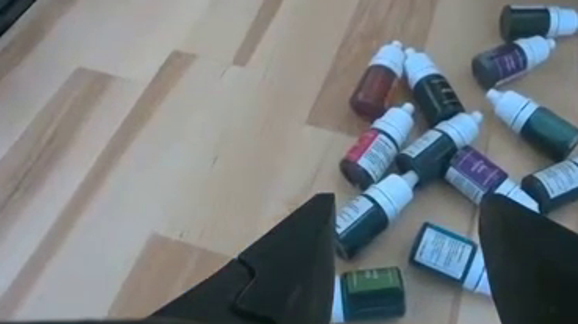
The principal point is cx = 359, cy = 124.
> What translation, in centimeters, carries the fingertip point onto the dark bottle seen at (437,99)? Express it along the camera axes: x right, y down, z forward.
(2.7, -3.1, 13.8)
